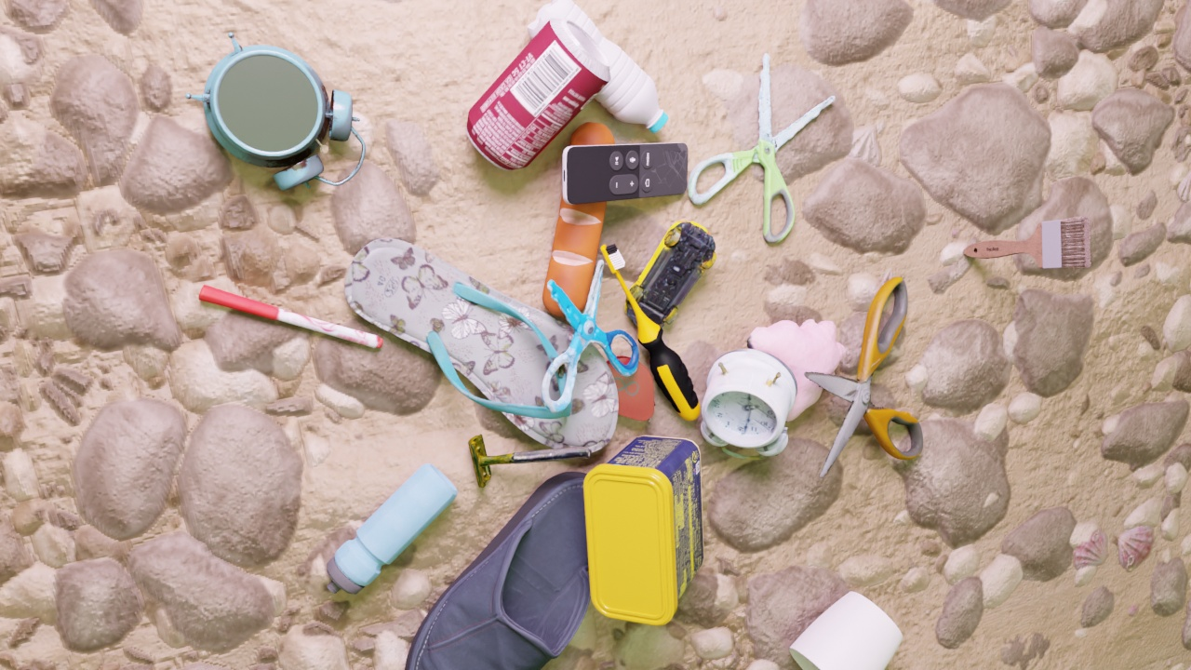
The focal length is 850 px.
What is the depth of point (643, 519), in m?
0.712
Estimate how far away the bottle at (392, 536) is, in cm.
71.6
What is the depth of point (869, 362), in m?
0.828
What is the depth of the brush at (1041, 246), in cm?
81.5
